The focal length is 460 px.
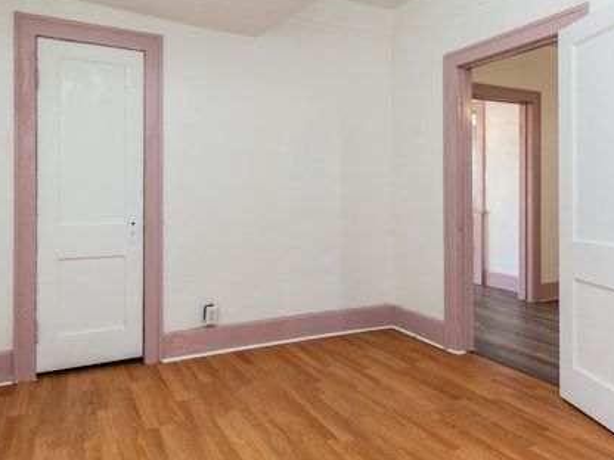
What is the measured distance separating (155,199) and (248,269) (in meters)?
0.85

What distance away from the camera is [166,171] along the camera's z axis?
300 centimetres

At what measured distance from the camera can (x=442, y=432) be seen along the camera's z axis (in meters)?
2.22

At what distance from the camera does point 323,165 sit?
3.61 m

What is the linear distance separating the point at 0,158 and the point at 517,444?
10.1 ft

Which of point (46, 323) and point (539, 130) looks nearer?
point (46, 323)

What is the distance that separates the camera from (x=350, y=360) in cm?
315

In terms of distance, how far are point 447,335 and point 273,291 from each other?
4.28 ft

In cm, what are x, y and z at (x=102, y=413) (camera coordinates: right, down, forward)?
(-105, 93, 230)

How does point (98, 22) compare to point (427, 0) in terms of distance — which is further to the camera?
point (427, 0)

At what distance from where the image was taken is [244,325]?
3325 millimetres

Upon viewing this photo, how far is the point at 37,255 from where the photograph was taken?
8.74 feet

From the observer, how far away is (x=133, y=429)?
84.6 inches

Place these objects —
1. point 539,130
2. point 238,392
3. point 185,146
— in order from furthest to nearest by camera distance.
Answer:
1. point 539,130
2. point 185,146
3. point 238,392

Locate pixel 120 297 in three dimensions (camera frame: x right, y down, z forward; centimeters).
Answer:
(-123, 44, 292)

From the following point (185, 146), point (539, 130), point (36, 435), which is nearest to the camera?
point (36, 435)

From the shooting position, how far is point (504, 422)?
2.34m

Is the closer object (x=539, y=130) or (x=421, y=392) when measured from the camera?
(x=421, y=392)

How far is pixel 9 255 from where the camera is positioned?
8.53 ft

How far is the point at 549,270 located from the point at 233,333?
3.55 meters

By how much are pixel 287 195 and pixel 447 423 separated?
1870 mm

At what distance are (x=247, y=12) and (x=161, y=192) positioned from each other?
1287 mm

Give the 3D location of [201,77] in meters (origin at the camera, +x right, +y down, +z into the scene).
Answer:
(-0.74, -1.07, 3.09)
